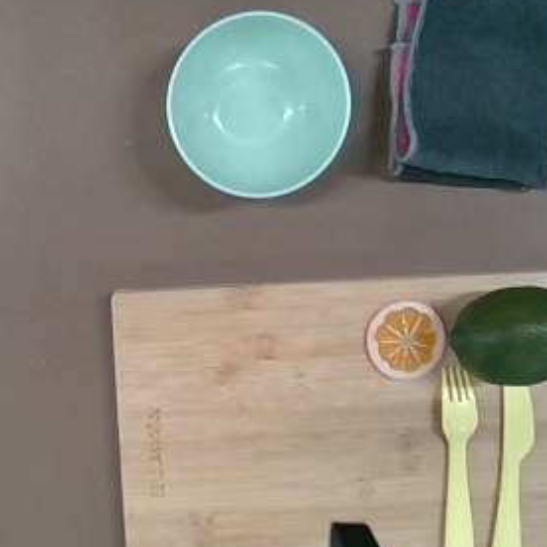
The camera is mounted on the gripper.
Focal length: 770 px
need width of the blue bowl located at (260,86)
0.120 metres
